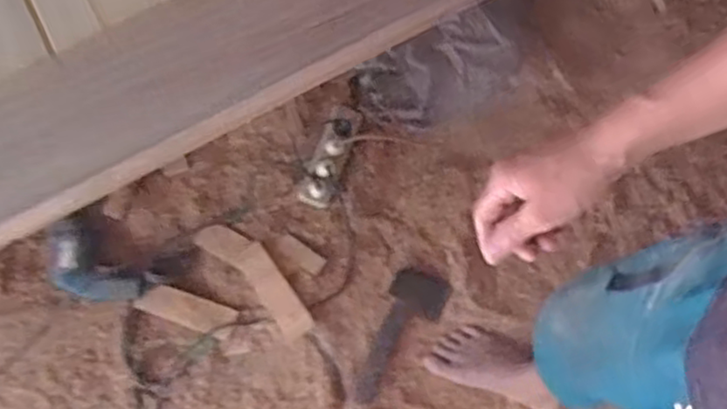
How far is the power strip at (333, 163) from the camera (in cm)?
138.1
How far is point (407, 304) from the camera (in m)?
1.304
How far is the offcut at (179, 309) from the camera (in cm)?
132.7
